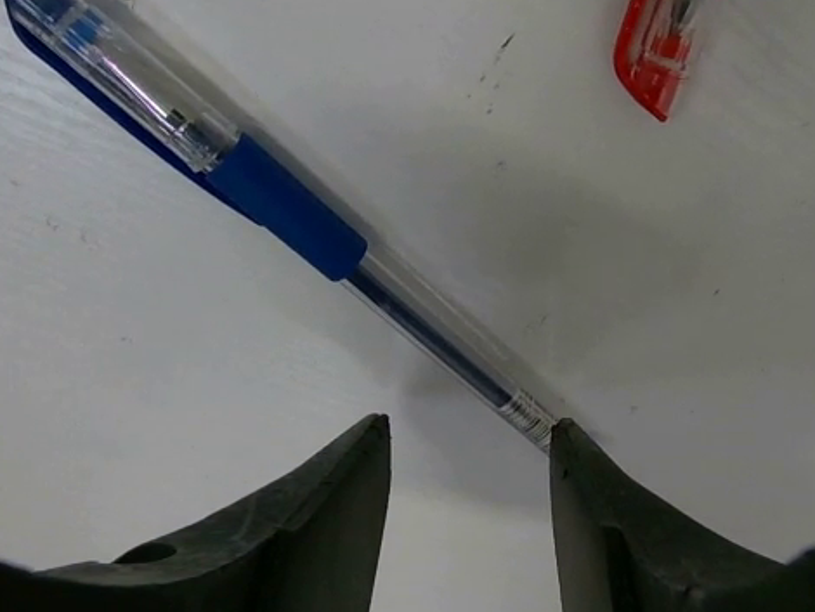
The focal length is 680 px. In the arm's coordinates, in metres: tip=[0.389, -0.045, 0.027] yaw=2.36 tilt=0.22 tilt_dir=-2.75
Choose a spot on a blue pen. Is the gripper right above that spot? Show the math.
Blue pen: at (56, 23)
Spot straight below the gripper: (464, 394)
Offset right in the picture: about -0.058 m
Offset up in the picture: about 0.083 m
Picture right, in the arm's axes = (cos(yaw), sin(yaw)) = (cos(2.36), sin(2.36)) = (-0.710, 0.704)
Picture up, in the arm's axes = (-sin(yaw), cos(yaw)) = (-0.704, -0.710)
Move = offset right * picture right + offset up * picture up = -0.058 * (-0.710, 0.704) + 0.083 * (-0.704, -0.710) = (-0.017, -0.100) m
Target = tip + move = (0.389, -0.045) + (-0.017, -0.100) = (0.372, -0.145) m
Distance to move = sqrt((-0.017)^2 + (-0.100)^2) = 0.101 m
Lined up (within 0.02 m)? 0.101 >= 0.02, so no
